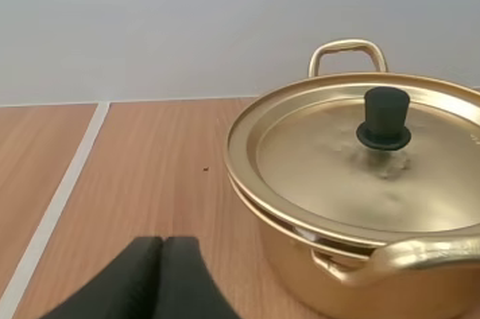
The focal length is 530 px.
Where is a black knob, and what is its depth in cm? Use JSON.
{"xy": [383, 132], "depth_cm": 26.7}
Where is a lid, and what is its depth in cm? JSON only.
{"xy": [366, 159], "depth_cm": 26.3}
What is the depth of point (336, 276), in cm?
22.7
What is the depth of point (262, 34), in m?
0.467
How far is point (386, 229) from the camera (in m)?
0.223
